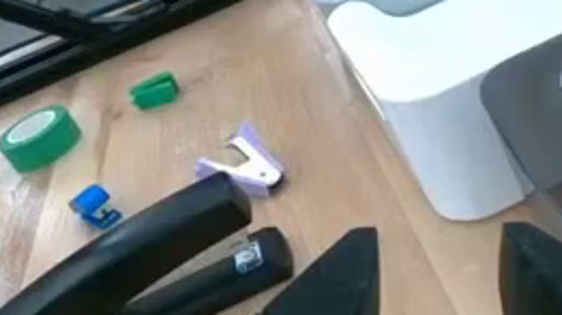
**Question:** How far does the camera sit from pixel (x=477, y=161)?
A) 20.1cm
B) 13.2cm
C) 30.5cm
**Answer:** C) 30.5cm

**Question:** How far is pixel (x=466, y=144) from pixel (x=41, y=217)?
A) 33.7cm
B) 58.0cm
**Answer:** A) 33.7cm

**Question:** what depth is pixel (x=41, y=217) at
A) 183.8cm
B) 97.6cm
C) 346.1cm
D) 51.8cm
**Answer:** D) 51.8cm

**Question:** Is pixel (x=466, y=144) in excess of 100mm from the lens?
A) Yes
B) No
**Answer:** A) Yes

